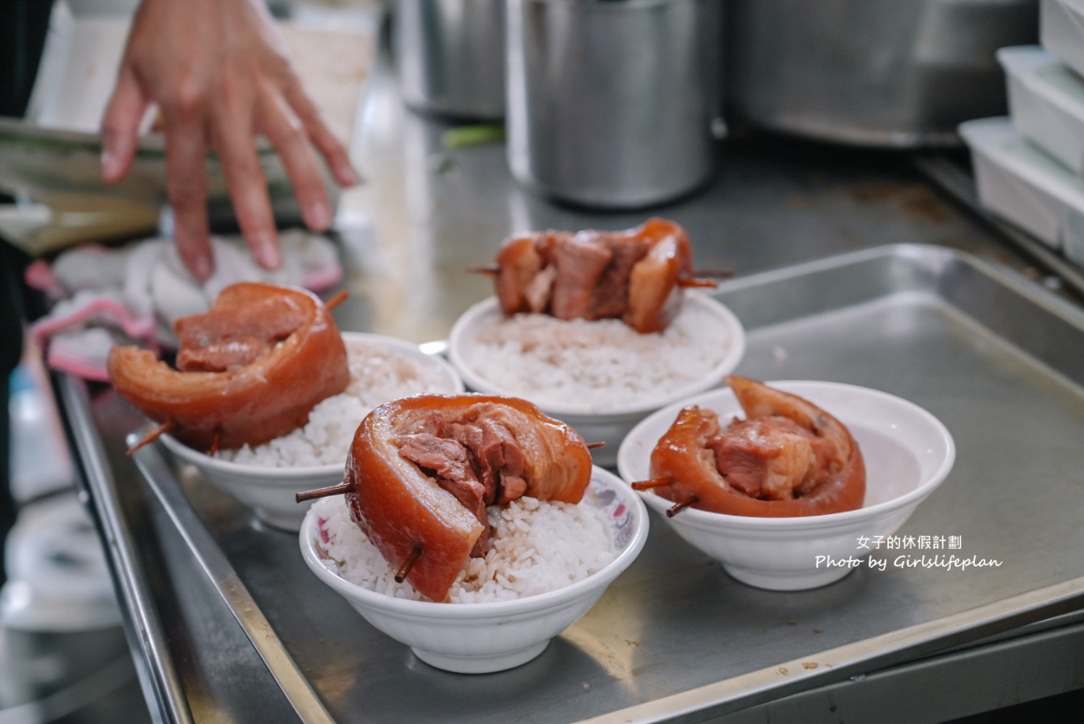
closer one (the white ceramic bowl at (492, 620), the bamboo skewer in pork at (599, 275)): the white ceramic bowl
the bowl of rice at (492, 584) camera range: 20.2 in
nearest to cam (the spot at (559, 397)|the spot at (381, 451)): the spot at (381, 451)
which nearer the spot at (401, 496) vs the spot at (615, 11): the spot at (401, 496)
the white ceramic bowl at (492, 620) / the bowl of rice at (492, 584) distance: 0.6 in
